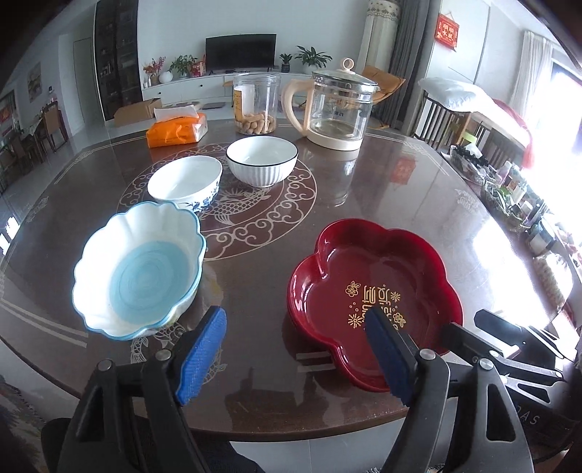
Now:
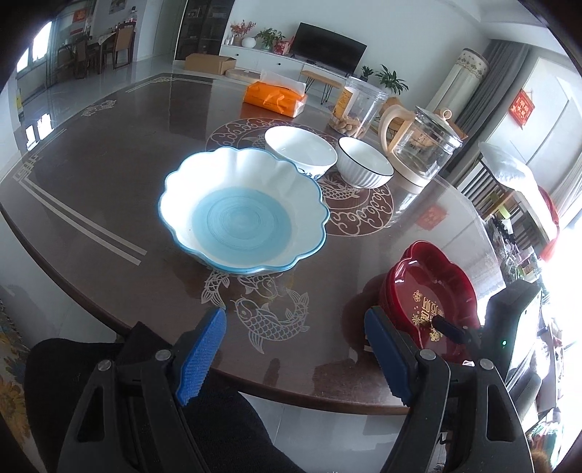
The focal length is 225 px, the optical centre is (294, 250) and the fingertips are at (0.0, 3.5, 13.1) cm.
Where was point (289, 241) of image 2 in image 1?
[188, 280]
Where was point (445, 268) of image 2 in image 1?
[385, 240]
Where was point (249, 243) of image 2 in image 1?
[155, 298]
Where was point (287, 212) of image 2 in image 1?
[183, 251]
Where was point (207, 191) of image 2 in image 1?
[115, 263]
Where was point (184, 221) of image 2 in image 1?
[104, 300]
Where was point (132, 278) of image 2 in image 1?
[84, 359]
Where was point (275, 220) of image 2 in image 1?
[173, 265]
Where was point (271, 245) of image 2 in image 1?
[173, 291]
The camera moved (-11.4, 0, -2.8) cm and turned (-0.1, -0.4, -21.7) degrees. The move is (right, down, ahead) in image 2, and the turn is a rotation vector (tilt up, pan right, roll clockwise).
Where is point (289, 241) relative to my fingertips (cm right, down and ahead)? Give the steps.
Same point in image 1: (188, 280)
Lens distortion: too large to triangulate
Estimated depth: about 25.2 cm
Right of the camera = (x - centre x) * depth / focal length = (289 - 294) * 25.2 / 225 = -0.6 cm
Down from the camera = (y - centre y) * depth / focal length = (241 - 250) * 25.2 / 225 = -1.0 cm
Offset = (right, down, depth) - fingertips = (-0.6, -1.0, 25.2) - (0.0, 3.5, 13.1) = (-0.6, -4.5, 12.1) cm
Between the fingers? no
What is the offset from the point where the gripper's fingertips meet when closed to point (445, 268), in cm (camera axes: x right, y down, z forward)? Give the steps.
Same point in image 1: (385, 240)
Lens distortion: too large to triangulate
Estimated depth: about 27.1 cm
Right of the camera: about 21.9 cm
Down from the camera: about 2.6 cm
Offset = (right, down, depth) - fingertips = (21.9, 2.6, 27.1) - (0.0, 3.5, 13.1) = (21.9, -0.9, 14.0) cm
Between the fingers? no
